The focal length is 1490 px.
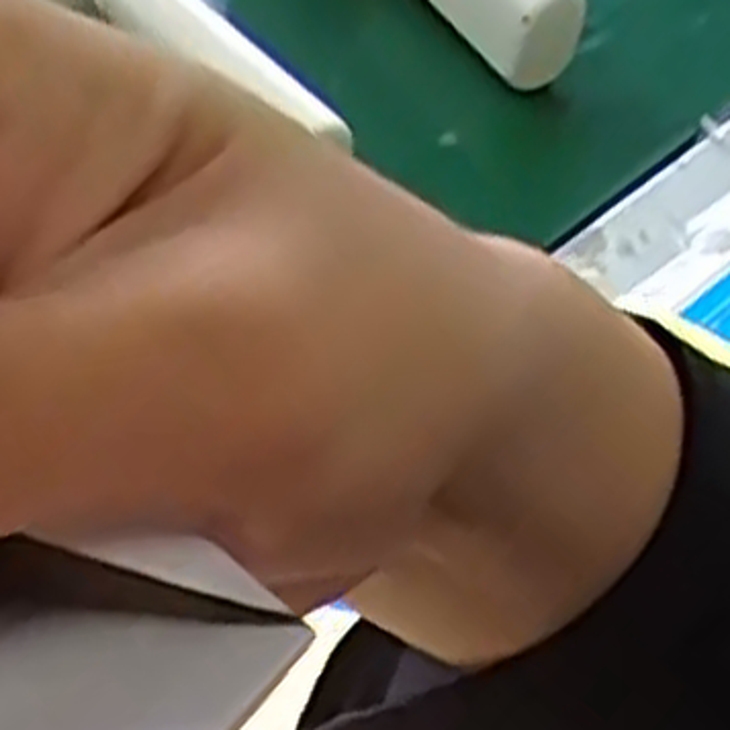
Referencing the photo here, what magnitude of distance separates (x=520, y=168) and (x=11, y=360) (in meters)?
0.46

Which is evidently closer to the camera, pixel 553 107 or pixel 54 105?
pixel 54 105

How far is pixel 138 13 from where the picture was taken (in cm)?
49.2

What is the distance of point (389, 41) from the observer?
582mm

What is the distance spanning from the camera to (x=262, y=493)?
131 mm

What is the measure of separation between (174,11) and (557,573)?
13.02 inches

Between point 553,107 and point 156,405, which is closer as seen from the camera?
point 156,405

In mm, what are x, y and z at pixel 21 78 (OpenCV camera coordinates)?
(-30, -25, 127)

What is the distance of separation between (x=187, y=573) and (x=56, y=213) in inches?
1.33

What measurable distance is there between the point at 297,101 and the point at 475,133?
0.363ft

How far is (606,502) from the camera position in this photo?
0.662ft

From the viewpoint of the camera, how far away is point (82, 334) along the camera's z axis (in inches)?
4.61

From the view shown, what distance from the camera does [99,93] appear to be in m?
0.13

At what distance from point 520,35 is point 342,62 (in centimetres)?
10.2

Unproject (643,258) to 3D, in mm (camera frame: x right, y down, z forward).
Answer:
(90, -34, 492)

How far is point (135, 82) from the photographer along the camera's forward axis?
5.26 inches

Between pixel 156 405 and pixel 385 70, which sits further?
pixel 385 70

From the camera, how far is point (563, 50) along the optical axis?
20.68 inches

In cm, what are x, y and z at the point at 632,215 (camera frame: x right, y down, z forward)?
(8.8, -4.9, 50.4)

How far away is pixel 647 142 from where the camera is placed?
553mm

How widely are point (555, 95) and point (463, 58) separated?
1.43 inches
